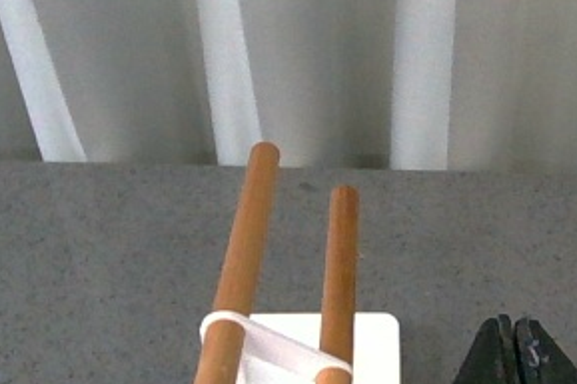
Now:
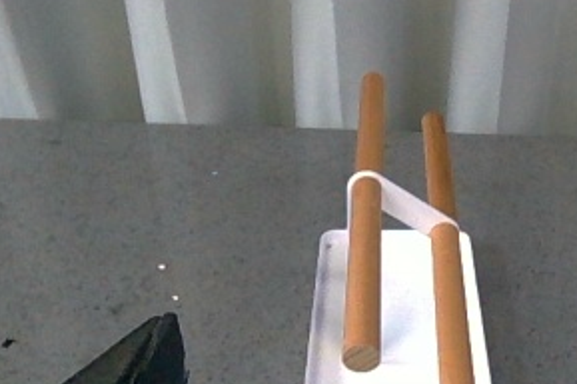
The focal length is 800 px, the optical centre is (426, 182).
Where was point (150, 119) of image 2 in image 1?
[46, 156]
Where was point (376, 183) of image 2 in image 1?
[236, 326]
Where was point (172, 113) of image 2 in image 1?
[69, 149]
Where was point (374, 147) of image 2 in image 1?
[242, 267]
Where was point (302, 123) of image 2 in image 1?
[222, 159]
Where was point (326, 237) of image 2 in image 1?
hidden
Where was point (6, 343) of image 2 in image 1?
out of view
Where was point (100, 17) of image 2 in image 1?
out of view
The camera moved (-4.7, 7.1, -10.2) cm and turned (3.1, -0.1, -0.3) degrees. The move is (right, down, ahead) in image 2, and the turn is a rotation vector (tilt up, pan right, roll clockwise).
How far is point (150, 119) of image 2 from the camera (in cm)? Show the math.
Same point in image 1: (46, 156)
Lens distortion: small
Corrected for the turn = (46, 156) rotated by (-3.1, 0.1, 0.3) degrees = (48, 197)
Shift in x = 48 - 150 = -102 px
Pixels from centre = 48 - 426 = -378 px
Depth = (focal length * move right - pixels from centre * move ahead) / shift = (800 * (-4.7) - (-378) * (-10.2)) / (-102) = (-3760 - 3855.6) / (-102) = -7615.6 / (-102) = 74.7 cm
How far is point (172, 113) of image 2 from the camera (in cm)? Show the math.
Same point in image 1: (69, 149)
Lens distortion: small
Corrected for the turn = (69, 149) rotated by (-3.1, 0.1, 0.3) degrees = (71, 190)
Shift in x = 71 - 172 = -101 px
Pixels from centre = 71 - 426 = -355 px
Depth = (focal length * move right - pixels from centre * move ahead) / shift = (800 * (-4.7) - (-355) * (-10.2)) / (-101) = (-3760 - 3621) / (-101) = -7381 / (-101) = 73.1 cm
